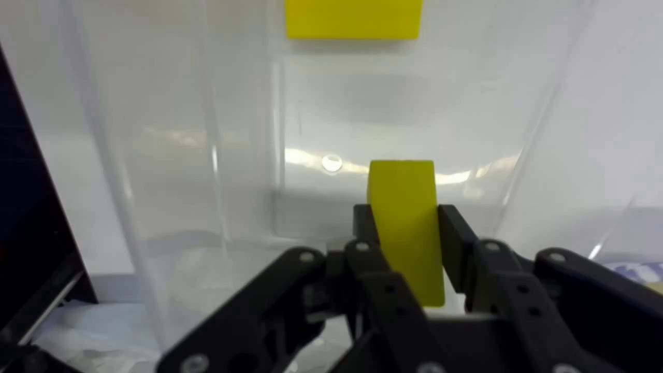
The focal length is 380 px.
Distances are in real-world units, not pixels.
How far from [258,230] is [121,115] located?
0.335 feet

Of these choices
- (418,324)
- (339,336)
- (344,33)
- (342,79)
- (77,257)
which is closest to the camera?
(418,324)

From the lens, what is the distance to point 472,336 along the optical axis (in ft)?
0.29

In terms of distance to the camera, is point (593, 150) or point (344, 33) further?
point (593, 150)

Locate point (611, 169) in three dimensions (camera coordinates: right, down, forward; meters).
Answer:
(0.162, -0.011, 0.222)

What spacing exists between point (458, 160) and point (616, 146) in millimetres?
88

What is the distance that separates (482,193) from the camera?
23.1cm

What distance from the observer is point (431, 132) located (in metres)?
0.21

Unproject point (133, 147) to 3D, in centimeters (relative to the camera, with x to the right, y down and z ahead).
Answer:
(-11.3, -2.3, 21.5)

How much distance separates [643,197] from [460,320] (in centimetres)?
21.1

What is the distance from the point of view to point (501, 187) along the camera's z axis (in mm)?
229

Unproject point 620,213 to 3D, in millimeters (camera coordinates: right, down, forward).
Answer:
(180, 16, 239)

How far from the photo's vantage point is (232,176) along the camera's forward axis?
22.4 cm

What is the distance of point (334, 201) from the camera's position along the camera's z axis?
0.23 metres

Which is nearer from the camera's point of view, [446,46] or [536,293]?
[536,293]

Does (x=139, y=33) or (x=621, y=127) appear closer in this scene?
(x=139, y=33)

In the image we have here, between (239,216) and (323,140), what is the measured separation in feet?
0.25

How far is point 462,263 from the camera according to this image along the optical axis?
13.6 centimetres

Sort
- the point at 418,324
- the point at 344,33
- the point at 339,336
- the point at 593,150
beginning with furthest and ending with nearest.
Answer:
1. the point at 339,336
2. the point at 593,150
3. the point at 344,33
4. the point at 418,324

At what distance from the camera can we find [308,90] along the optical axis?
0.642 feet

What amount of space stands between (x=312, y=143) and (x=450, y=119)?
7.6cm

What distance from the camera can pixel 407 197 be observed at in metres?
0.17

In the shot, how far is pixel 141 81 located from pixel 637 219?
0.30m
